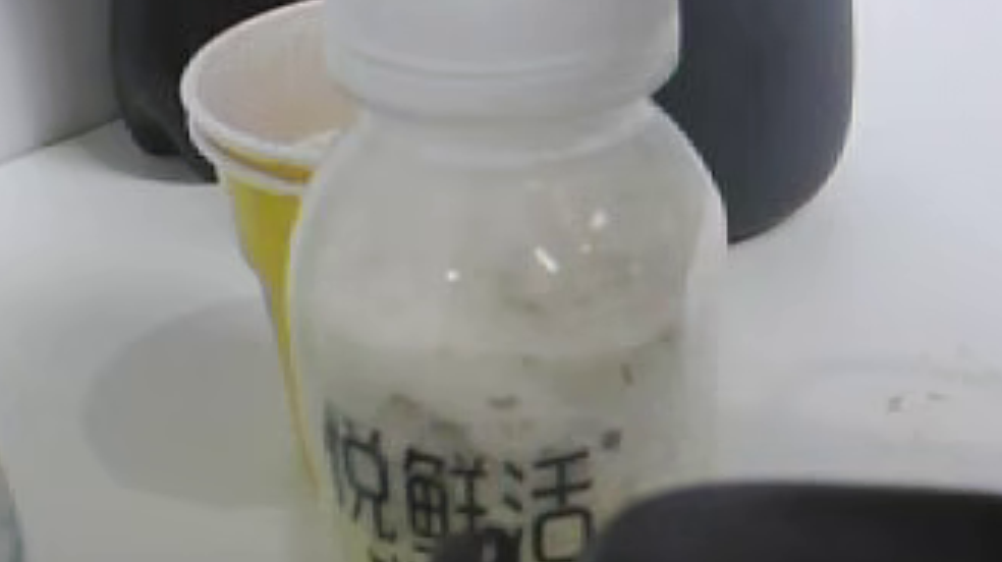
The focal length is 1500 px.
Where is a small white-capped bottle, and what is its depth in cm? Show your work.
Pixel: (508, 264)
Endpoints: (292, 262), (722, 227)
Apparent span = √((722 - 292)² + (262 - 227)²) = 431 px
Physical span ≈ 5.2 cm
Depth = focal length · physical span / apparent span = 1500 · 5.2 / 431 = 18.1 cm
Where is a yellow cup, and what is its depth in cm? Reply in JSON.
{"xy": [255, 108], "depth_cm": 27.6}
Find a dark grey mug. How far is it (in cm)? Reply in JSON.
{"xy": [768, 4], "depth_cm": 34.5}
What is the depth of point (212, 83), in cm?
27.6
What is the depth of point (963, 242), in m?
0.369
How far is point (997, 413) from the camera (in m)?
0.312
